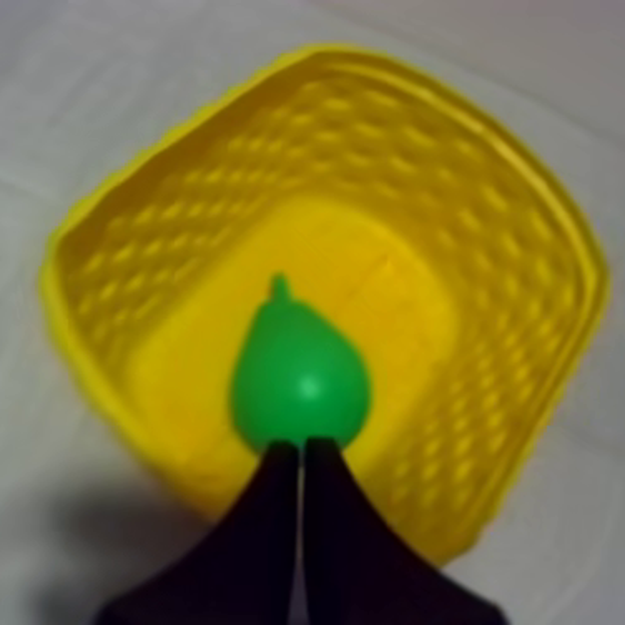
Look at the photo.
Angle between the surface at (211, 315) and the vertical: 89°
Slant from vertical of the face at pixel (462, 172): 6°
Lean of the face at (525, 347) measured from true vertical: 13°
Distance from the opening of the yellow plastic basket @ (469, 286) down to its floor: 4.1 in
